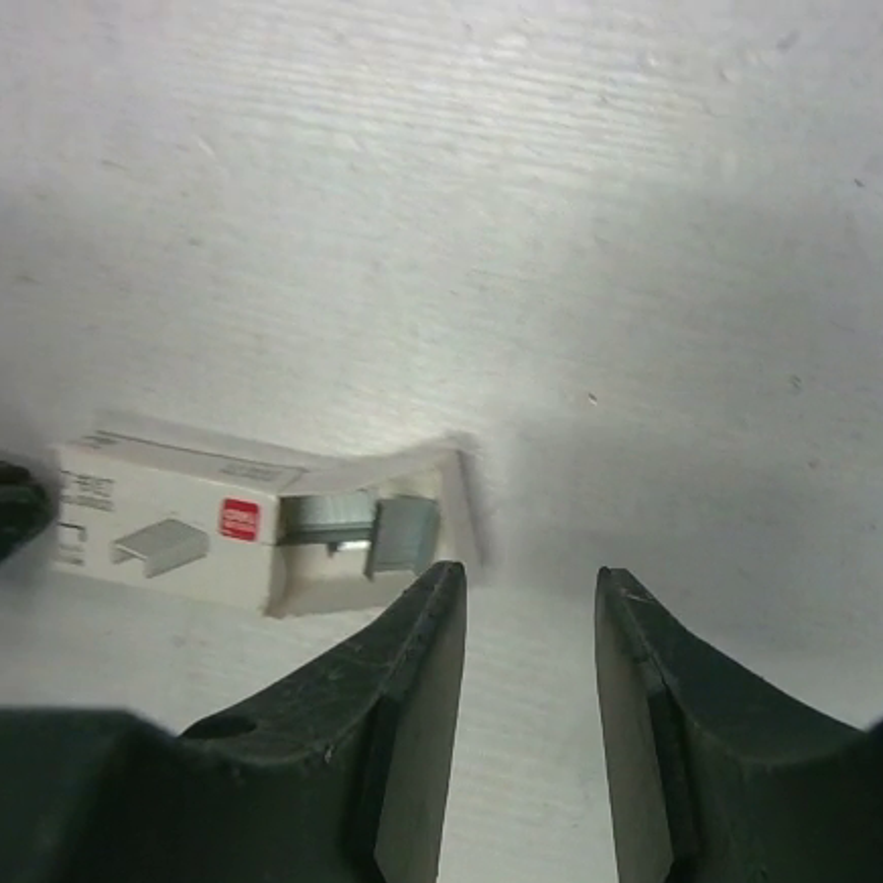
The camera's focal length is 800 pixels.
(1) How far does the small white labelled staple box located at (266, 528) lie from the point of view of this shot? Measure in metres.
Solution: 0.172 metres
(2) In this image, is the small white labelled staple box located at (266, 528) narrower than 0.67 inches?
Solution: no
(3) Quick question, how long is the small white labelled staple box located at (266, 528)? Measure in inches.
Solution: 3.6 inches
